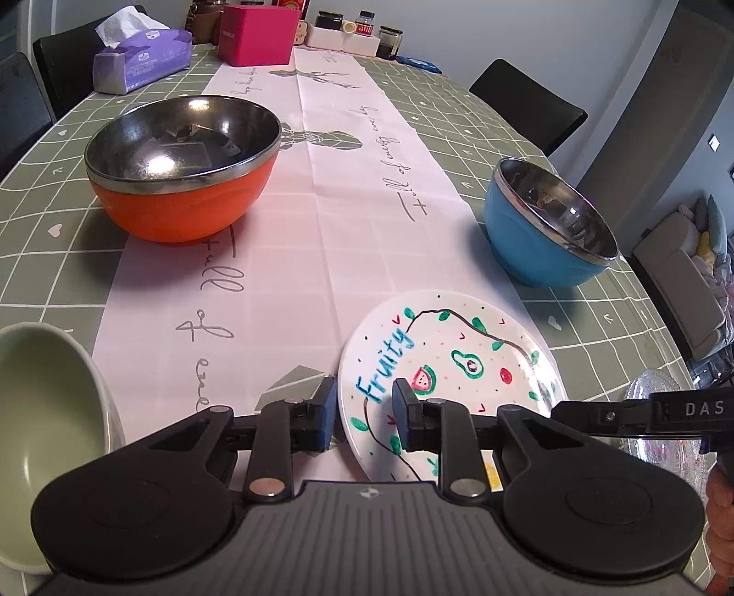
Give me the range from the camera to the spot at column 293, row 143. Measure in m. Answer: 0.319 m
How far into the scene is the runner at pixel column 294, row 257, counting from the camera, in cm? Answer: 22.2 cm
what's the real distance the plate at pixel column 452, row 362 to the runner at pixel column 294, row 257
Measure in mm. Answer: 121 mm
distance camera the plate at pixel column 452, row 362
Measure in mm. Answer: 194 mm
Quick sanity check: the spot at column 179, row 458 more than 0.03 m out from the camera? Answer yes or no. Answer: Yes
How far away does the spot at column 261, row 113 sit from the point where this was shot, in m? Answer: 0.203 m
